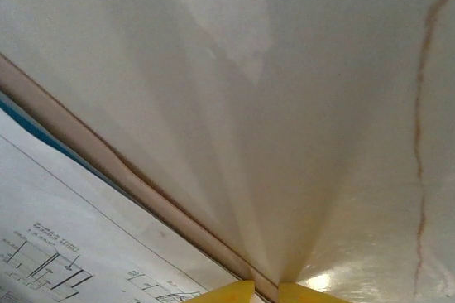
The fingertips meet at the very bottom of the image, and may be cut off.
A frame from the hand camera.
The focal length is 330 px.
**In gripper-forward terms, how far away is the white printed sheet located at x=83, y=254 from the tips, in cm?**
Around 1.8 centimeters

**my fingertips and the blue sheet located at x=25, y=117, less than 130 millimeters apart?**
Yes

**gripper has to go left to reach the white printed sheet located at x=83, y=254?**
Yes

